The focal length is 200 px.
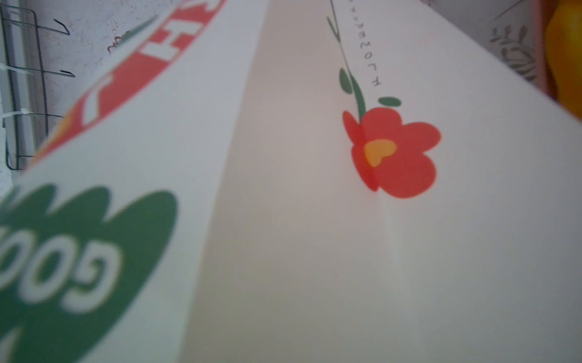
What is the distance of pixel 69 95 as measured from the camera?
1.209 feet

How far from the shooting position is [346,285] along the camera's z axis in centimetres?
9.4

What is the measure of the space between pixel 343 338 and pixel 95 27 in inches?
24.24

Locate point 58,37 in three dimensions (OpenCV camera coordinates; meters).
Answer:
(-0.419, -0.236, 0.367)

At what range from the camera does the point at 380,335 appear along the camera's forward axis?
9.2cm

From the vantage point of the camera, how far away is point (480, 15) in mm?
130

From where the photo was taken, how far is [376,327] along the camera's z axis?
9.4 cm

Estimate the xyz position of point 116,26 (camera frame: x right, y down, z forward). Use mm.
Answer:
(-358, -291, 418)

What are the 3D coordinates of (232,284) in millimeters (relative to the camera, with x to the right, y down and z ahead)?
(-17, 31, 62)

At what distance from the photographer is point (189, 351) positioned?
0.160 feet

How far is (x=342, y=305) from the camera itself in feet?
0.252

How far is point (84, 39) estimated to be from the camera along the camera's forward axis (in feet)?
1.281

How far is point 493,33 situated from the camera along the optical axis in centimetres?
12.7
